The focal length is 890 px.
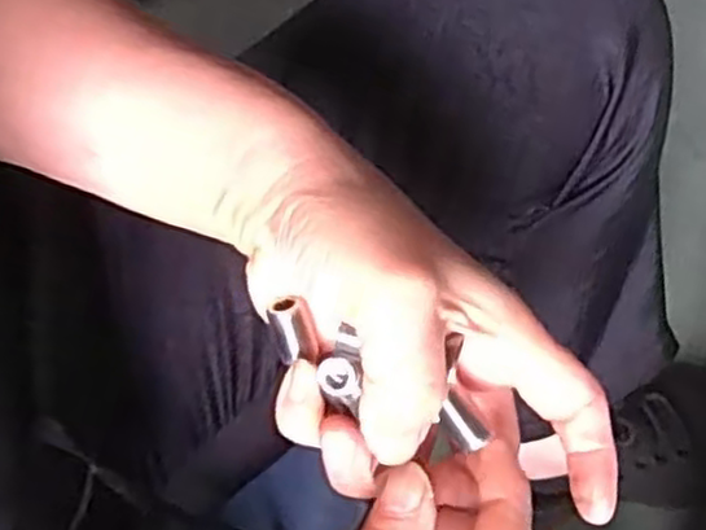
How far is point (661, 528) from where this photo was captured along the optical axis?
0.638 m

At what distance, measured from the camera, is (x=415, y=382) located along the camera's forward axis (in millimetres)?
232

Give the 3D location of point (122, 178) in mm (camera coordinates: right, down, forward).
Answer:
(-69, -27, 304)

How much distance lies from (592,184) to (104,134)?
8.48 inches

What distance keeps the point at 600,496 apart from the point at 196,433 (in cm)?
23.1

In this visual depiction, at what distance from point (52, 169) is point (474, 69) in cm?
16.5

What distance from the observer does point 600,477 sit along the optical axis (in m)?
0.273

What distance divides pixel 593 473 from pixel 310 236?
0.384 feet

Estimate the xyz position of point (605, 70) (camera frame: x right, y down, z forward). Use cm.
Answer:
(10.8, -8.3, 37.0)

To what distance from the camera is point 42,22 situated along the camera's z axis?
307 mm

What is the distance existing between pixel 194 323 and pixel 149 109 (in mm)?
164

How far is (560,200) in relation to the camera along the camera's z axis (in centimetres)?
40.6

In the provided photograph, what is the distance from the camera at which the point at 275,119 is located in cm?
27.0

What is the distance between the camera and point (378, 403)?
23.6 cm

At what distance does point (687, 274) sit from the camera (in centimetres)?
74.4

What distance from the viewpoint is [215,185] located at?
0.925 feet

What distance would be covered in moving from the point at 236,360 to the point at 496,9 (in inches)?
7.92

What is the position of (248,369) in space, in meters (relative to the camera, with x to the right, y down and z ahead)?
(-0.046, 0.050, 0.443)
